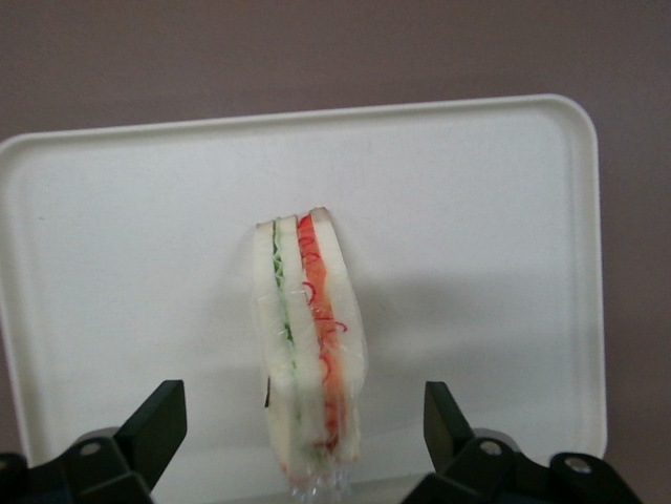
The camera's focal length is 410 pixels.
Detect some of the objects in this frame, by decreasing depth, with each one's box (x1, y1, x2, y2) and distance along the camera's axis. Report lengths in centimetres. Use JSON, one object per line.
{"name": "white tray", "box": [0, 96, 606, 504], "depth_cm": 26.9}
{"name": "wrapped sandwich", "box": [254, 208, 366, 496], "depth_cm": 18.6}

